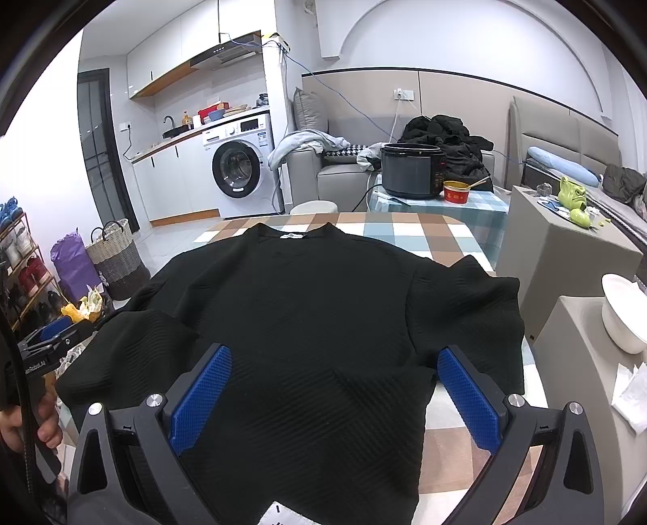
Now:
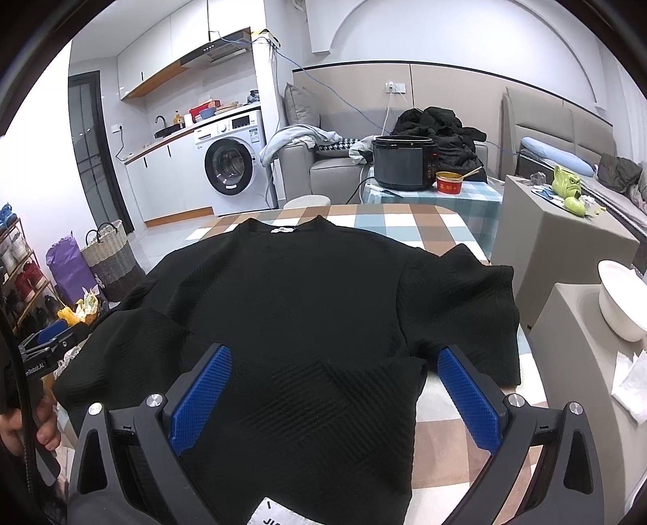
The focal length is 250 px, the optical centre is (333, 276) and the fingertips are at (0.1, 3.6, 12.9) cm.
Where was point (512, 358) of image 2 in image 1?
[516, 368]
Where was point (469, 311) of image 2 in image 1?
[476, 322]
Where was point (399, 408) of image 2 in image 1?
[410, 416]
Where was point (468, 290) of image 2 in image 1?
[476, 301]
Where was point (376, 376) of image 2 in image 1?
[387, 384]
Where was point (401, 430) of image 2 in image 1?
[411, 437]
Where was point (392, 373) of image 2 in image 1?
[403, 382]
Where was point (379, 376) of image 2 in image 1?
[390, 385]
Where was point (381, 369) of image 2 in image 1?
[392, 378]
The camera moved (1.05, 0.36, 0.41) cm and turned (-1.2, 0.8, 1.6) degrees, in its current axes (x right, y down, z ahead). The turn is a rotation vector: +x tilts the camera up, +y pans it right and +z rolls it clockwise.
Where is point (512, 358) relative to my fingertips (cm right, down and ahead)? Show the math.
Match in image 1: (516, 368)
Lens distortion: too large to triangulate
Depth by eye ≈ 22.5 cm
Right of the camera ≈ 20.9 cm
Down from the camera ≈ 9.6 cm
Offset = (right, down, depth) − fingertips = (20.9, 9.6, 22.5) − (0.1, 3.6, 12.9) = (20.8, 6.0, 9.6) cm
Between the fingers? no
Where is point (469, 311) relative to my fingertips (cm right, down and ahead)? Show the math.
Match in image 1: (476, 322)
Lens distortion: too large to triangulate
Depth by eye ≈ 28.5 cm
Right of the camera ≈ 17.5 cm
Down from the camera ≈ 4.5 cm
Offset = (right, down, depth) − fingertips = (17.5, 4.5, 28.5) − (0.1, 3.6, 12.9) = (17.4, 0.9, 15.6) cm
Between the fingers? no
